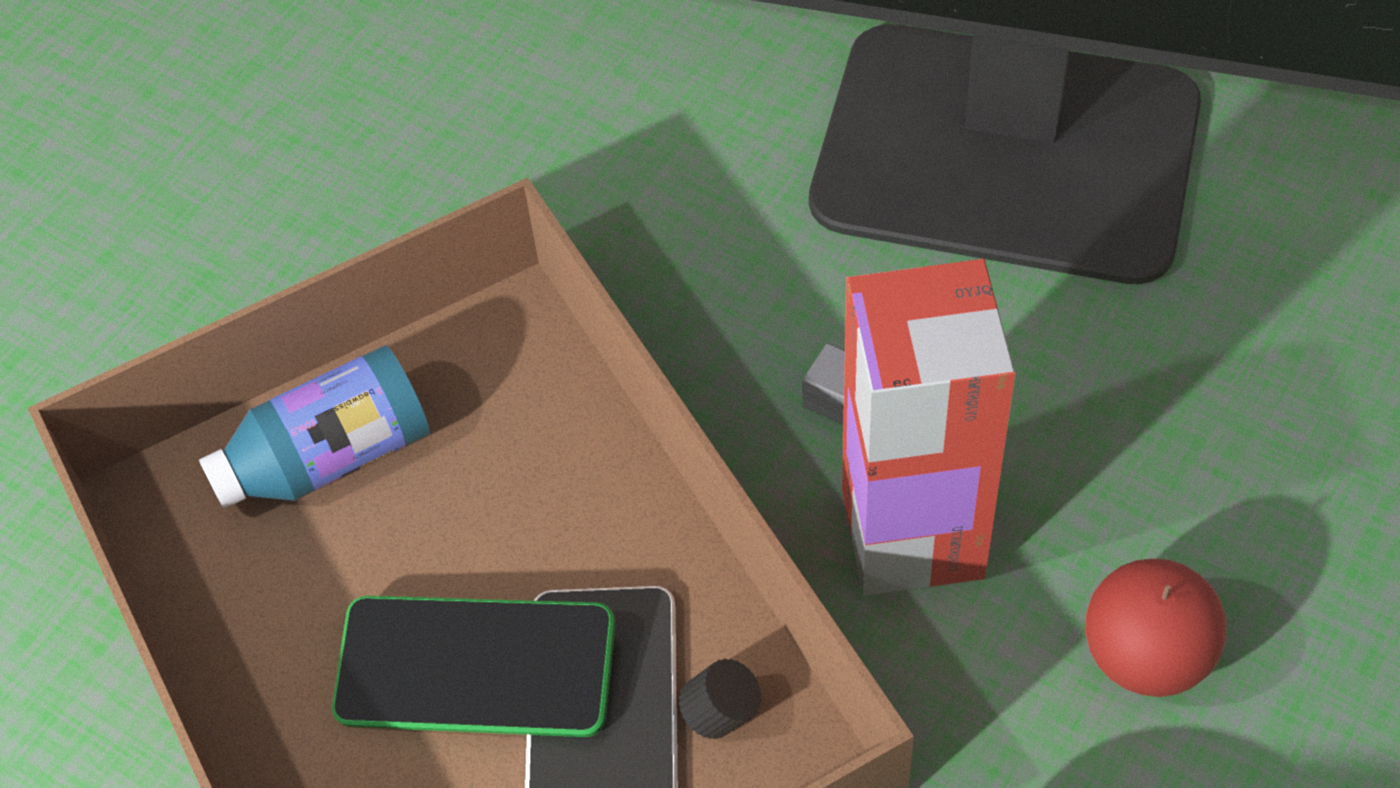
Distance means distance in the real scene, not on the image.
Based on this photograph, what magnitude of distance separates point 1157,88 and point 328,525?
570 millimetres

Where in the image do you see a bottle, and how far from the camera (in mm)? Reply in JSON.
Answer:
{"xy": [319, 432], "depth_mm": 1065}

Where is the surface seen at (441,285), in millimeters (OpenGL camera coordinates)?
(-150, 63, -1153)

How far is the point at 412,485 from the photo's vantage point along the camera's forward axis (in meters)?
1.103

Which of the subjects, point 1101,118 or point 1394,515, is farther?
point 1101,118

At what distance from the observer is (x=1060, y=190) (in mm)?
1188

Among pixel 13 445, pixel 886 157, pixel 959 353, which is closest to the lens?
pixel 959 353

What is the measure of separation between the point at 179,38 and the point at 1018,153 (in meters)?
0.553

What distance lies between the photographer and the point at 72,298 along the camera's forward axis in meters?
1.191

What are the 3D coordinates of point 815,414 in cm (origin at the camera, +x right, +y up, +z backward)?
(6.5, -1.2, -112.0)

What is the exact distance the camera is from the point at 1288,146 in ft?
3.973

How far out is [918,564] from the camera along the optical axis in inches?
40.64

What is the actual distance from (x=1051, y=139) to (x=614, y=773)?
480mm

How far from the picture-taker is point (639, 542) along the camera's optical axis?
3.529ft

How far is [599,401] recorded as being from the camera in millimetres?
1128

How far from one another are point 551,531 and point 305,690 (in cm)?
15.5

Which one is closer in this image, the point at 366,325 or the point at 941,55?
the point at 366,325

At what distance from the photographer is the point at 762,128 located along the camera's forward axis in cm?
124.0

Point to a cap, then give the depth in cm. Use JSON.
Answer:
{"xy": [720, 698], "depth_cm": 98.4}
